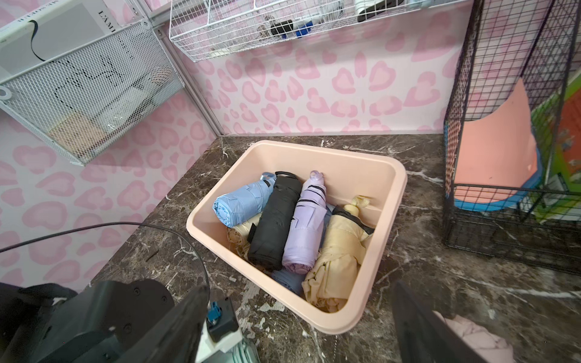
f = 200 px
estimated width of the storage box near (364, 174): 0.220 metres
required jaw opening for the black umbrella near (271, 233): 0.052 metres
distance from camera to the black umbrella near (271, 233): 0.330 metres
